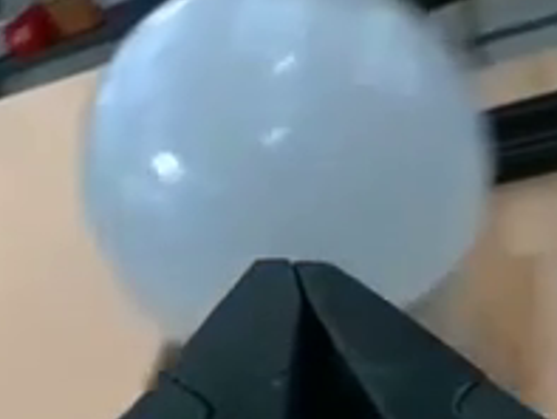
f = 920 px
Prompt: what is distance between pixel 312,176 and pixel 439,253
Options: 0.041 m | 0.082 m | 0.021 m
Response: 0.021 m

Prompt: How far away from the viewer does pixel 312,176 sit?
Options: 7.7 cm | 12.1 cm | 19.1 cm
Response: 12.1 cm

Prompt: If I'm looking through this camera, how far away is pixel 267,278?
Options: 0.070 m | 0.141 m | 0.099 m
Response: 0.099 m

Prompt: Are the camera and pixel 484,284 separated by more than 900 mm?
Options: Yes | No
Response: No

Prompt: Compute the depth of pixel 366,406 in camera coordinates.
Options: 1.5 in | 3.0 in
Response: 3.0 in

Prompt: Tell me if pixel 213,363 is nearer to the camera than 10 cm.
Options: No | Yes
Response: Yes

